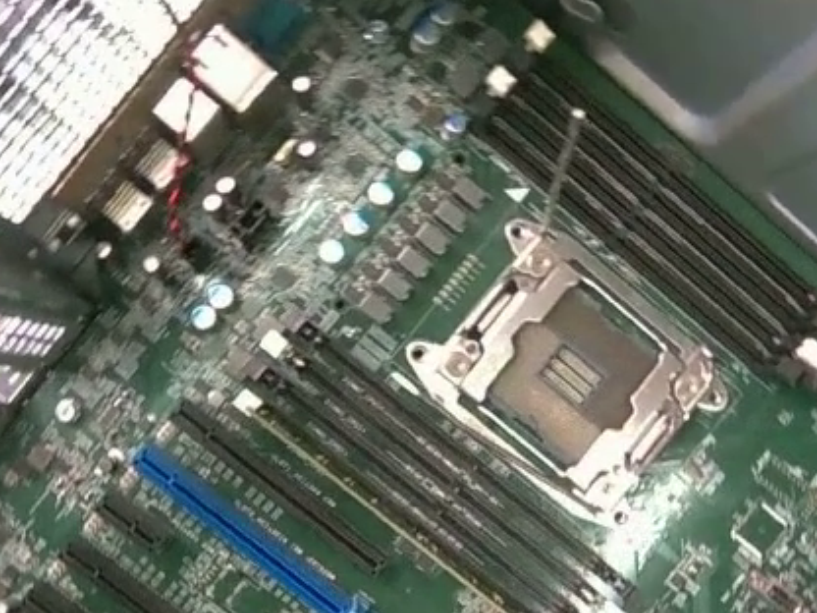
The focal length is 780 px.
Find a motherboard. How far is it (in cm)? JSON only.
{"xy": [387, 411], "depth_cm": 27.5}
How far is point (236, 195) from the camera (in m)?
0.264
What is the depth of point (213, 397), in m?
0.269
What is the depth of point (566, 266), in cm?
27.1
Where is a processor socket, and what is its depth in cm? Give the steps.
Pixel: (566, 372)
Edges: (481, 301), (659, 449)
Size in pixels = √((659 - 481)² + (449 - 301)²) = 231 px
Physical size ≈ 8.3 cm
Distance = focal length · physical size / size in pixels = 780 · 8.3 / 231 = 28.0 cm
